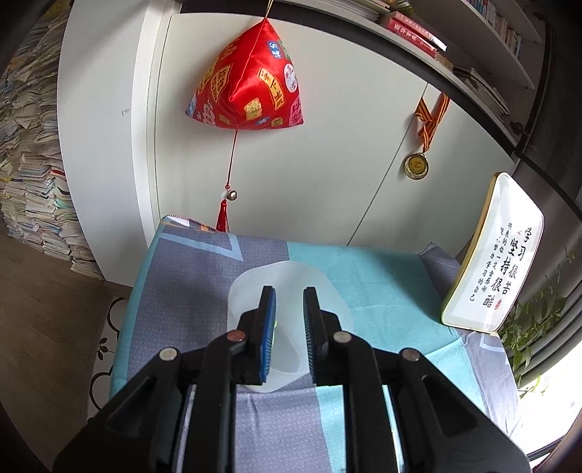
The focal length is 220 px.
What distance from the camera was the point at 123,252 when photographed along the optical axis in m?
0.49

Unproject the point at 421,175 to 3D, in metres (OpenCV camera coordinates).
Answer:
(0.306, -0.147, 0.454)

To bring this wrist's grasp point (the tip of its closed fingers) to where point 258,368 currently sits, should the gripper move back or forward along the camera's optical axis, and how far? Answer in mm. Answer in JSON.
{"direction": "back", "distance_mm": 62}

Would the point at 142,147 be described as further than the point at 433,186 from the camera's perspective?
No

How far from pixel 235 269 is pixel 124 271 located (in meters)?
0.55

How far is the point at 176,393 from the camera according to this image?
0.169 ft

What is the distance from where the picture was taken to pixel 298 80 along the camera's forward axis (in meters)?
0.33

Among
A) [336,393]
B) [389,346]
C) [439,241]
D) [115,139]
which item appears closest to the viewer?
[336,393]

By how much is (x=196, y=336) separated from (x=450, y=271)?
0.44 m

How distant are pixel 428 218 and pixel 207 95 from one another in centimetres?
64.9

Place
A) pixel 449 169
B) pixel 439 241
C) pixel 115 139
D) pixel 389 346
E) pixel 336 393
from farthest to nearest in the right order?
pixel 439 241
pixel 449 169
pixel 115 139
pixel 389 346
pixel 336 393

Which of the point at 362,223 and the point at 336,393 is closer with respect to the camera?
the point at 336,393

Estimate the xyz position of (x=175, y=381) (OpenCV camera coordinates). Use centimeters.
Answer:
(-3.8, 4.7, 5.4)

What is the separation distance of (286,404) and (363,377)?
0.14 metres

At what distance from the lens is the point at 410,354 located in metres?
0.06

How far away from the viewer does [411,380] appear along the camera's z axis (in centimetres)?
5.2

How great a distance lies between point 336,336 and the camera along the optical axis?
78 millimetres

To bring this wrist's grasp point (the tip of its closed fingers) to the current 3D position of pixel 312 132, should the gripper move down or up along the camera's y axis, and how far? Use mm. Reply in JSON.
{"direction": "up", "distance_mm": 240}

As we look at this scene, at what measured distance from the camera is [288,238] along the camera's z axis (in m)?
0.59

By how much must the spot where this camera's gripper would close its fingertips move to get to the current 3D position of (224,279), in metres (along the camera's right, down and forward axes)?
(-0.073, 0.010, 0.100)

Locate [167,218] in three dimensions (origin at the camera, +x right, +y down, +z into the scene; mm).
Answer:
(-182, -28, 289)

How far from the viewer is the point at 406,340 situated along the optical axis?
22.9 centimetres

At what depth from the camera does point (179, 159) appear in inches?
16.04

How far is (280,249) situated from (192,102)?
28.8 cm

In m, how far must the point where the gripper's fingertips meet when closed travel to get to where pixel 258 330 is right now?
0.05

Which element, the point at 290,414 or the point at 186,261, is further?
the point at 186,261

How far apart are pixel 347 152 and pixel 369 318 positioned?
338 millimetres
